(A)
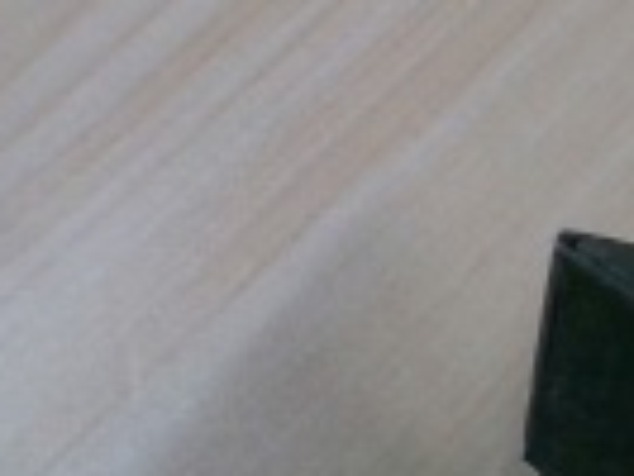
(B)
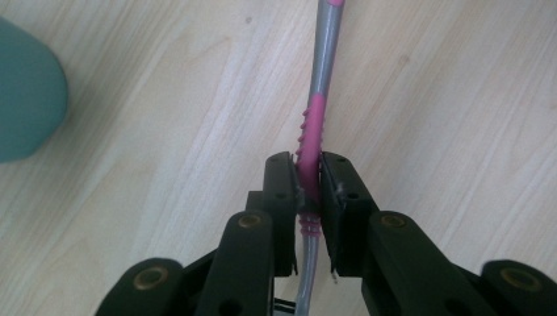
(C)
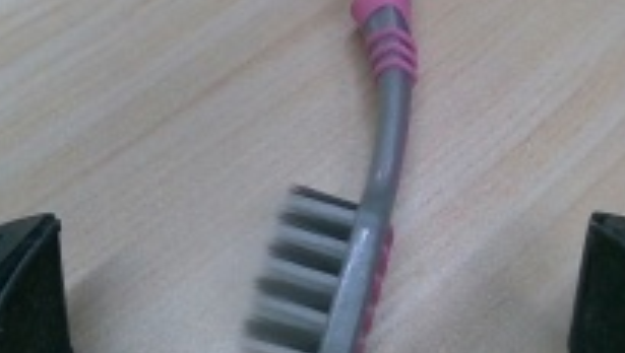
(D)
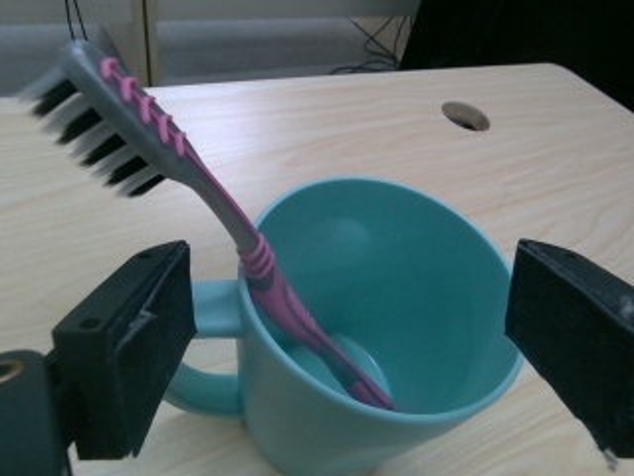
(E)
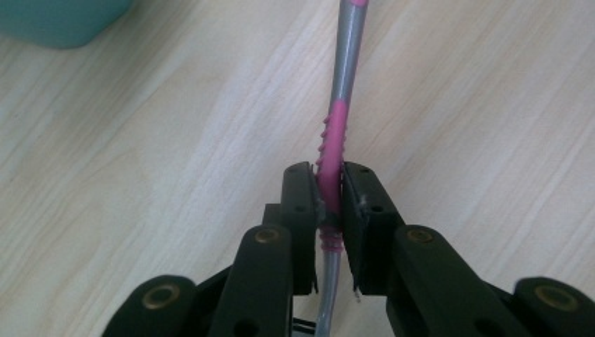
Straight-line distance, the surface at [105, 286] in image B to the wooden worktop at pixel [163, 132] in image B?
9.0 centimetres
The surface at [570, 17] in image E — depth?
14.5 centimetres
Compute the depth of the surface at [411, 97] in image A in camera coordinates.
14.6 centimetres
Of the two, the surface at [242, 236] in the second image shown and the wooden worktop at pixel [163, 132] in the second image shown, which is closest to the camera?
the surface at [242, 236] in the second image shown
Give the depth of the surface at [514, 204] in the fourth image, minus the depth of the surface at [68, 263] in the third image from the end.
23.4 centimetres
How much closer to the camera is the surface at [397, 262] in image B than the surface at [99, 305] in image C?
4.5 centimetres
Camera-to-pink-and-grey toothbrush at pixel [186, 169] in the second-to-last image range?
8.6 centimetres
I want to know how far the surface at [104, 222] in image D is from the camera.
24.0 centimetres
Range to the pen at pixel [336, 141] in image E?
10.4 centimetres
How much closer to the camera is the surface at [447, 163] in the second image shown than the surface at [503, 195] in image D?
19.2 centimetres
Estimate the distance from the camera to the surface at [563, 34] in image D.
101.2 centimetres
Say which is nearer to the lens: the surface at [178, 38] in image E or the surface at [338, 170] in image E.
the surface at [338, 170] in image E
